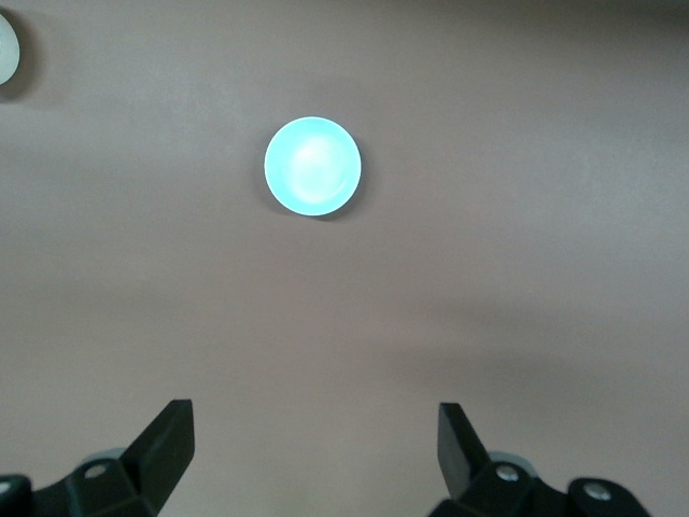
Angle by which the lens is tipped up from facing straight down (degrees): 8 deg
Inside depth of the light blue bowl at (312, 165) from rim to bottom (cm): 2.5cm
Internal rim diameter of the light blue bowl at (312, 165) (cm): 11.1cm
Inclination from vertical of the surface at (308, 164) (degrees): 89 deg
